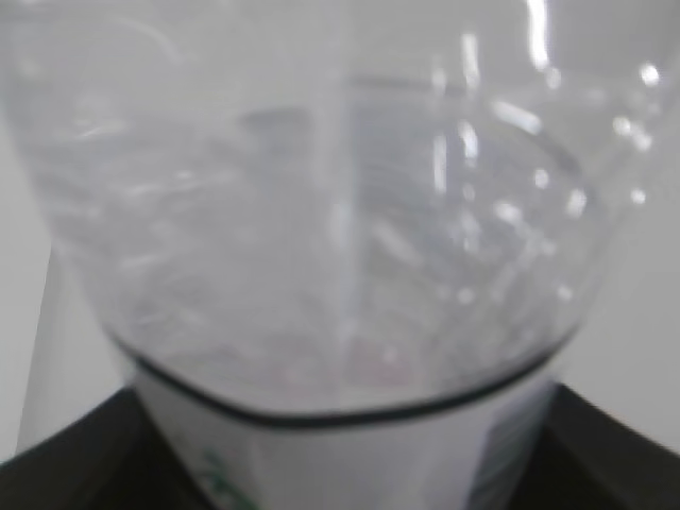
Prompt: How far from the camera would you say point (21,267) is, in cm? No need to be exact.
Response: Approx. 39 centimetres

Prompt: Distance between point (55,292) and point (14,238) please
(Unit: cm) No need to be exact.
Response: Approx. 7 centimetres

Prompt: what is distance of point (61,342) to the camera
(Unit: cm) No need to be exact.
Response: Approx. 43 centimetres

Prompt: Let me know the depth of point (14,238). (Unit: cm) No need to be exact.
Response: Approx. 38 centimetres

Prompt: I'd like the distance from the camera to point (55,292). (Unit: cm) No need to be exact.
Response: Approx. 44 centimetres

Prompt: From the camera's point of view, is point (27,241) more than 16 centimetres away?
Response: Yes

